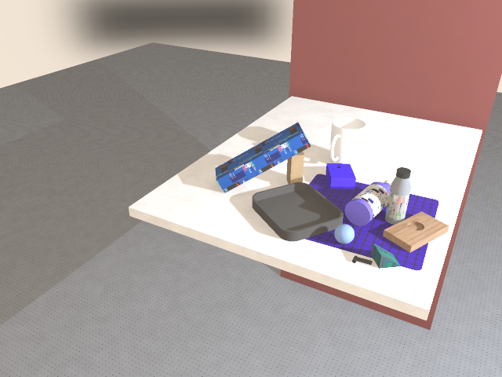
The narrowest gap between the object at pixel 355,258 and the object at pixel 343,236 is 0.038 m.
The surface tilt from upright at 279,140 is 61°.
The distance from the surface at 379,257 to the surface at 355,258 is 0.048 m.
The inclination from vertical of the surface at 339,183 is 0°.
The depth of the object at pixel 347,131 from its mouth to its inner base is 0.116 m.
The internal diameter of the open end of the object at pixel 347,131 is 0.090 m.
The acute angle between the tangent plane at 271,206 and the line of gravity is 90°.
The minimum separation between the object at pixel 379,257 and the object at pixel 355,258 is 0.008 m.
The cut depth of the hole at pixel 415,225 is 0.008 m.
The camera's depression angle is 30°.
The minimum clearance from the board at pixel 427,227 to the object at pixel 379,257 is 0.033 m.
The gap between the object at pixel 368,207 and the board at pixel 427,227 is 0.037 m.
